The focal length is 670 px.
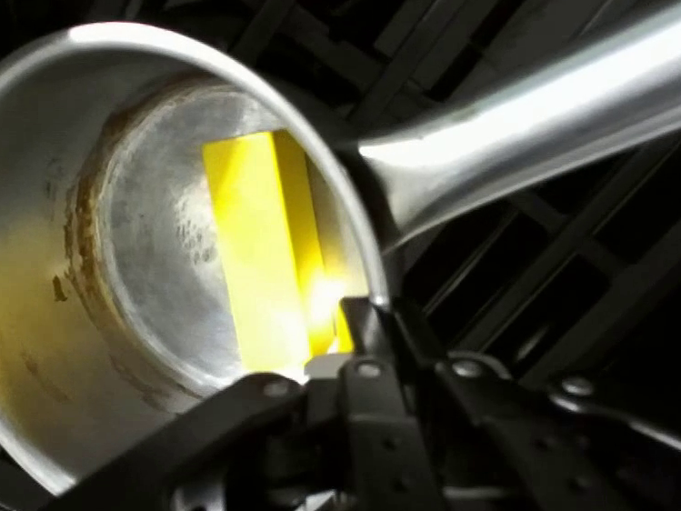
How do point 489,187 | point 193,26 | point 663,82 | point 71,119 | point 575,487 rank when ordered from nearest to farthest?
point 575,487 → point 663,82 → point 489,187 → point 71,119 → point 193,26

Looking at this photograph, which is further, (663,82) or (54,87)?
(54,87)

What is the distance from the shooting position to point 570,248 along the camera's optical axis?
0.298 m

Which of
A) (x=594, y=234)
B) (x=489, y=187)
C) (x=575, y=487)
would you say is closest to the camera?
(x=575, y=487)

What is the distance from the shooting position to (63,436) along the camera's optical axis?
0.220 metres

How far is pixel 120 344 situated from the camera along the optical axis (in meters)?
0.257

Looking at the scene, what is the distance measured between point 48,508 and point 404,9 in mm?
226

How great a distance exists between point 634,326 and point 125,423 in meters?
0.223

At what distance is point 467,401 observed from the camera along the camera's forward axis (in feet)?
0.395

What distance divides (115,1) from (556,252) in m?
0.205

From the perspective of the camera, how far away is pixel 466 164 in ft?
0.568

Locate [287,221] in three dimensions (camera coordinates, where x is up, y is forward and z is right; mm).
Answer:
(11, 217, -17)

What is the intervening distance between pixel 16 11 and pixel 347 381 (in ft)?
0.744

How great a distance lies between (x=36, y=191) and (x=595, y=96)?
17.6 centimetres

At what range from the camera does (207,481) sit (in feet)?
0.325

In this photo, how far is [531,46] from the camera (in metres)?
0.272

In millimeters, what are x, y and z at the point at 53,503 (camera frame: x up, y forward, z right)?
(-34, 88, -40)

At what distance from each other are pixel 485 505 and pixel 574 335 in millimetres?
233

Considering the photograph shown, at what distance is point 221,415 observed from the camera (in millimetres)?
110

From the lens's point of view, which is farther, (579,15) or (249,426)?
(579,15)

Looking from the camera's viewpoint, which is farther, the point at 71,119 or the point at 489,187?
the point at 71,119

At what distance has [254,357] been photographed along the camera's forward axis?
23.5 centimetres

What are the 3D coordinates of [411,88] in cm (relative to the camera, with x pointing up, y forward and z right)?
(6.5, 26.5, 2.7)
